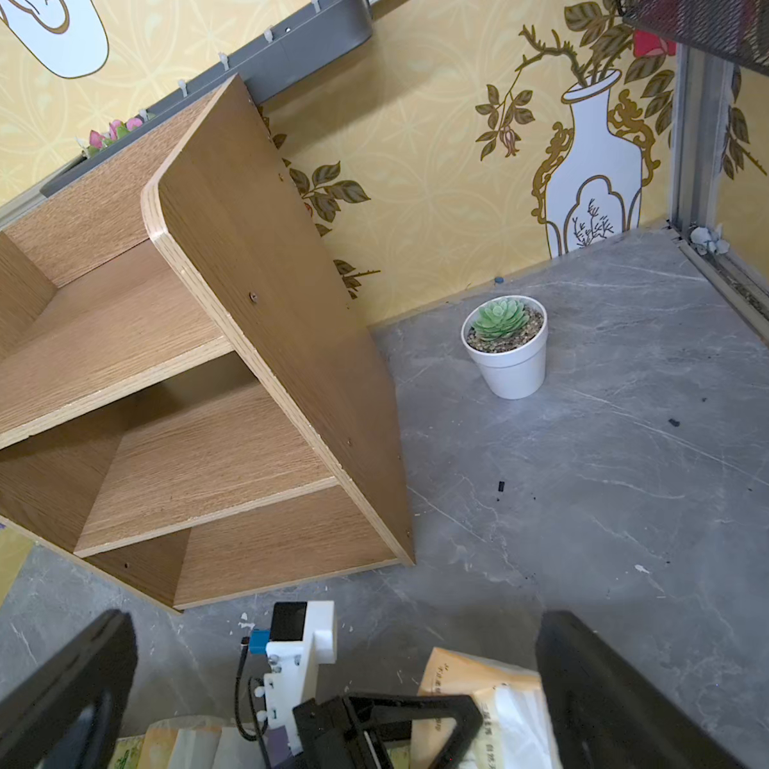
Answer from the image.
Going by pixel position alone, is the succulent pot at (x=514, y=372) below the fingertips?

No.

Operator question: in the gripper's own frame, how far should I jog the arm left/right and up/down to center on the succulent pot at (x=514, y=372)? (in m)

Right by 0.204 metres, down by 0.115 metres.

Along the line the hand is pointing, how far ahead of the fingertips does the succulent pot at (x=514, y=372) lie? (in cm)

Approximately 37.8 centimetres.

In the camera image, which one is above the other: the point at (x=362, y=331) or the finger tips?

The point at (x=362, y=331).

